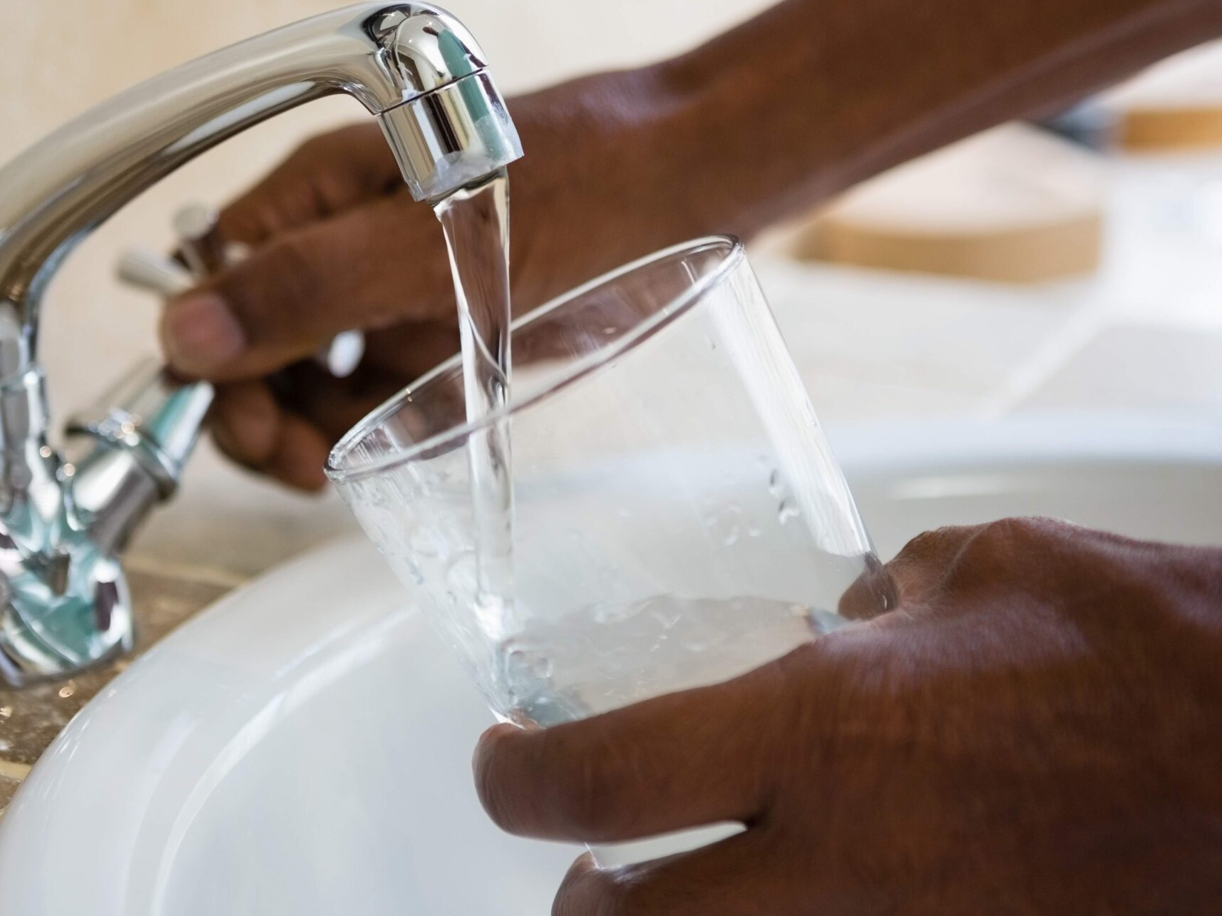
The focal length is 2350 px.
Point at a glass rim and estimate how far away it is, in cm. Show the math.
Position in the image: (556, 378)
Edge pixels: (326, 477), (742, 247)
Apparent size = √((742 - 326)² + (477 - 247)²) = 475 px
Real size ≈ 7.6 cm
Distance = focal length × real size / apparent size = 2350 × 7.6 / 475 = 37.6 cm
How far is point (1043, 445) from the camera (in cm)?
57.1
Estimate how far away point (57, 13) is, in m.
0.56
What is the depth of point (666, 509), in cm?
39.0
